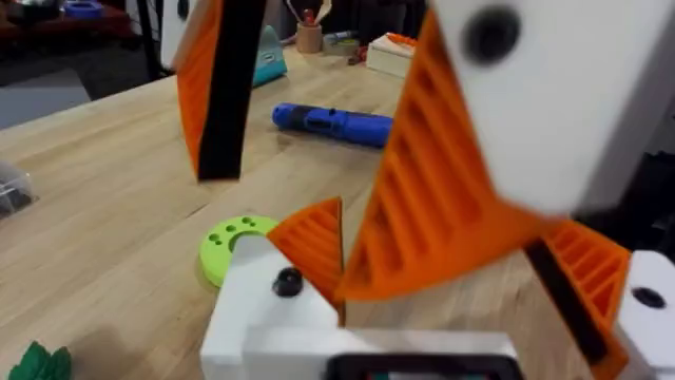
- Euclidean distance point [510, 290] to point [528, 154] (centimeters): 37.1
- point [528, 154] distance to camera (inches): 2.0
